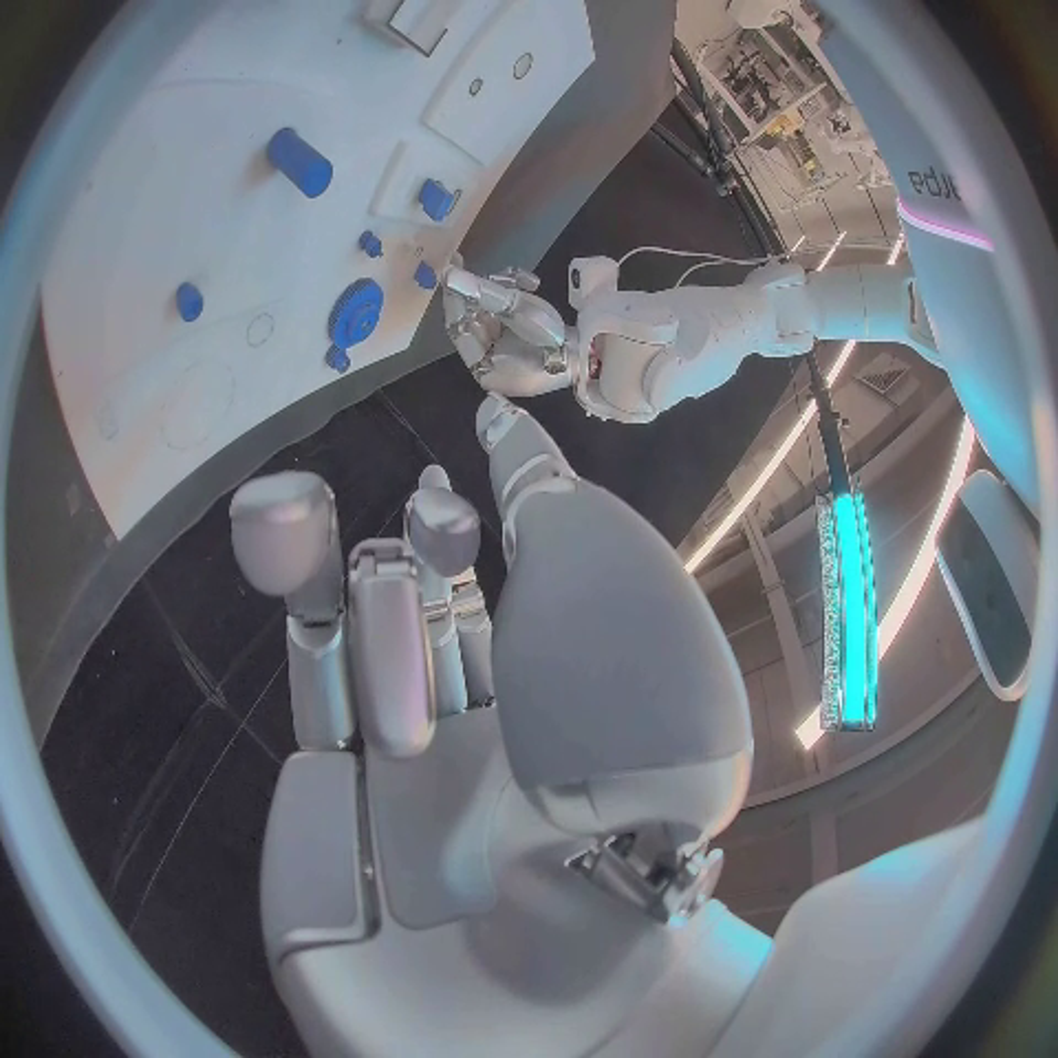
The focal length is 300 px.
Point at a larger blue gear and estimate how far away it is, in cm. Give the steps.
Position in the image: (358, 309)
Endpoints: (338, 347), (372, 280)
Span in the image = sqrt((372 - 338)^2 + (347 - 280)^2) = 75 px
Real span ≈ 5.9 cm
Distance from the camera = focal length * real span / span in the image = 300 * 5.9 / 75 = 23.6 cm
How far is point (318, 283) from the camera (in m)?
0.17
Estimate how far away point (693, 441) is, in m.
1.09
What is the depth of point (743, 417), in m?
1.06
